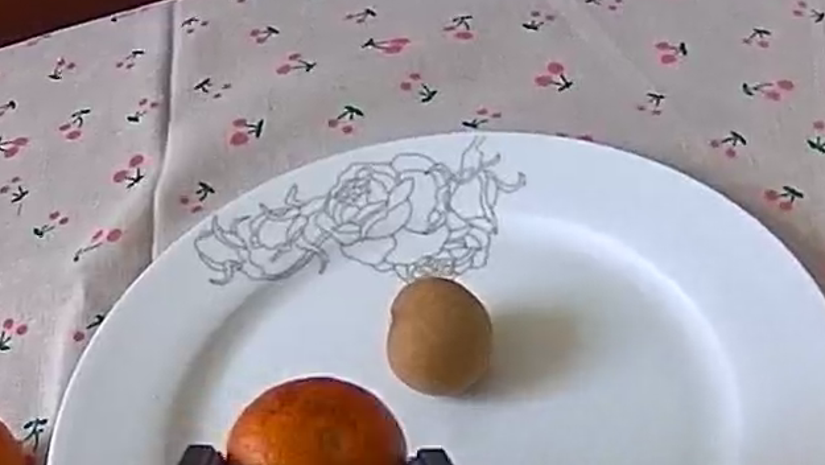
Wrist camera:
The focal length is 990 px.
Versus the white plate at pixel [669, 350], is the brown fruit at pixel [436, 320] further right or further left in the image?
left

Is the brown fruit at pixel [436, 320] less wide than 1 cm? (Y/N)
N

